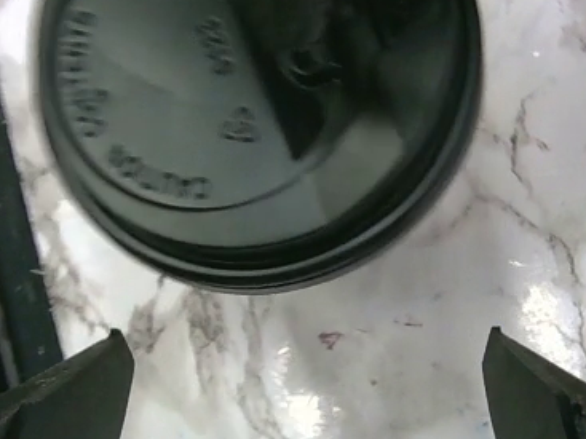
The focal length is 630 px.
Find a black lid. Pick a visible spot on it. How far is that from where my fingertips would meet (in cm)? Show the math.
Where the fingertips would meet: at (304, 356), depth ≈ 14.9 cm
Black lid: at (246, 170), depth ≈ 11.0 cm
Ahead = object depth − fingertip depth = 11.0 − 14.9 = -3.9 cm
Right of the fingertips ≈ -0.9 cm
Down from the fingertips ≈ -3.8 cm
Distance = √(ahead² + right² + down²) = √((-3.9)² + (-0.9)² + (-3.8)²) = 5.5 cm
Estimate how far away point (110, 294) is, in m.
0.250
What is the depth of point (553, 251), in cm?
22.1
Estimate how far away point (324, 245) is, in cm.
11.0
